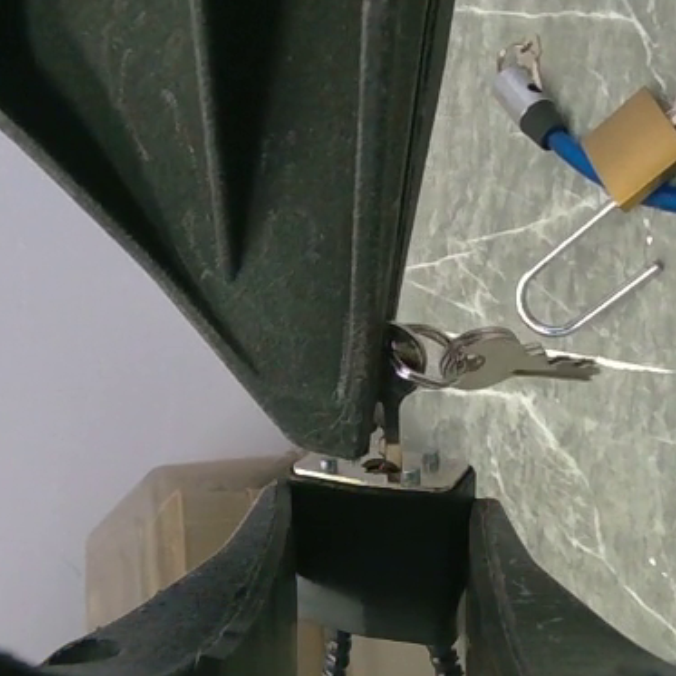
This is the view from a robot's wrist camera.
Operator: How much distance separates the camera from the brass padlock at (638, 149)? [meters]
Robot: about 0.413 m
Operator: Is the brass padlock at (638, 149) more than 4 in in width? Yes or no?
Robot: no
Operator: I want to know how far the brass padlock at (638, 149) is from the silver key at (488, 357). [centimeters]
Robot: about 31.8 cm
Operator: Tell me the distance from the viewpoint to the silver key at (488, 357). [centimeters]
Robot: about 14.0 cm
